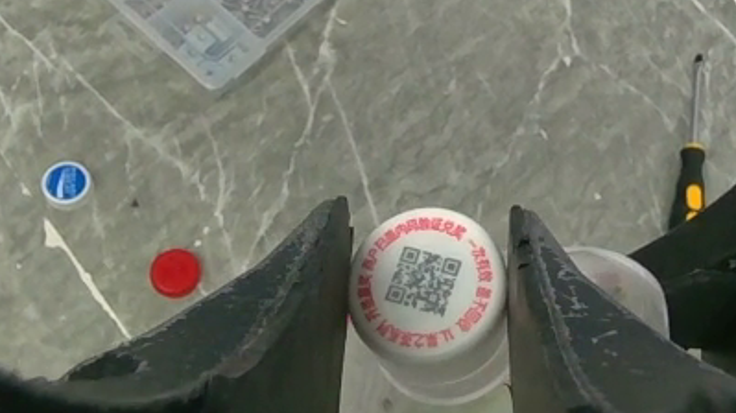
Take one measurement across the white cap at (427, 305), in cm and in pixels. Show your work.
Physical size ~ 3.7 cm
Endpoints: (427, 209), (427, 401)
Size in the image = 401 - 209 = 192 px
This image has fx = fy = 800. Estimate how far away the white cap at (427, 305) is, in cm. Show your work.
Distance = focal length * physical size / size in the image = 800 * 3.7 / 192 = 15.4 cm
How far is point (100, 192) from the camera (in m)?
0.542
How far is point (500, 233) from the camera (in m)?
0.618
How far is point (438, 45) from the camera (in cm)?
66.1
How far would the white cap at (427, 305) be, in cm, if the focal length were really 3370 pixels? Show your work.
Distance = focal length * physical size / size in the image = 3370 * 3.7 / 192 = 64.9 cm
